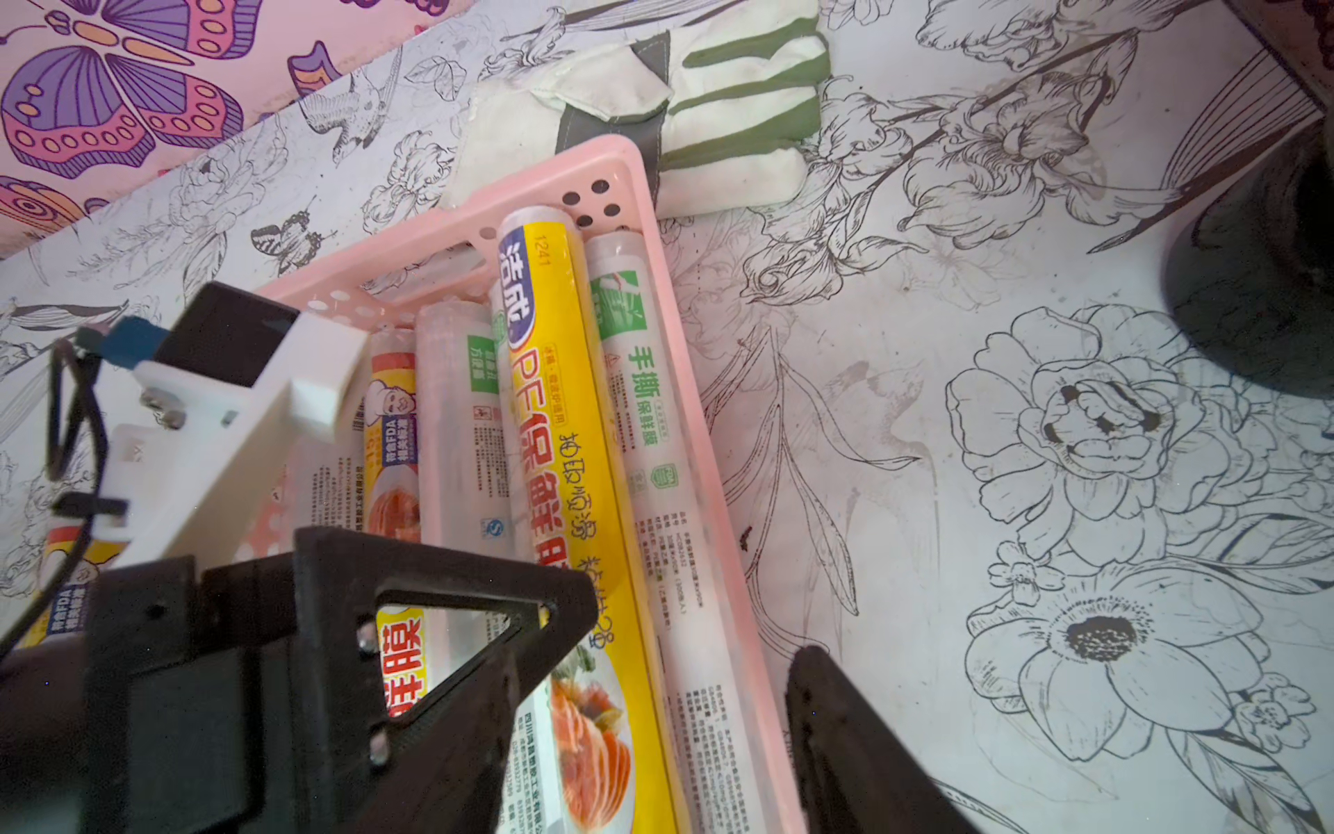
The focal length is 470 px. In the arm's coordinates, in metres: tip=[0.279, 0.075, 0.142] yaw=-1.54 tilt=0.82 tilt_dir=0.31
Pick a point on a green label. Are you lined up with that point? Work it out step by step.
Green label: pixel (618, 305)
Spot straight below the gripper: (722, 629)
Error right in the image ~ -0.043 m
Error up in the image ~ 0.129 m
Image right, in the arm's axes = (cos(yaw), sin(yaw)) = (cos(-1.54), sin(-1.54)) = (0.031, -1.000)
Image up, in the arm's axes = (-sin(yaw), cos(yaw)) = (1.000, 0.031)
Move = error right * image right + error up * image up = -0.043 * (0.031, -1.000) + 0.129 * (1.000, 0.031) = (0.128, 0.047) m
Goal = tip + move = (0.279, 0.075) + (0.128, 0.047) = (0.407, 0.122) m
Distance to move = sqrt(0.128**2 + 0.047**2) = 0.136 m
Lined up (within 0.02 m)? 0.136 >= 0.02, so no
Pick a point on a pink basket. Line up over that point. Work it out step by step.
Pink basket: pixel (595, 183)
Spot straight below the gripper: (722, 629)
Error right in the image ~ -0.048 m
Error up in the image ~ 0.178 m
Image right, in the arm's axes = (cos(yaw), sin(yaw)) = (cos(-1.54), sin(-1.54)) = (0.031, -1.000)
Image up, in the arm's axes = (-sin(yaw), cos(yaw)) = (1.000, 0.031)
Move = error right * image right + error up * image up = -0.048 * (0.031, -1.000) + 0.178 * (1.000, 0.031) = (0.177, 0.054) m
Goal = tip + move = (0.279, 0.075) + (0.177, 0.054) = (0.456, 0.129) m
Distance to move = sqrt(0.177**2 + 0.054**2) = 0.185 m
Lined up to begin with (within 0.02 m)? 0.185 >= 0.02, so no
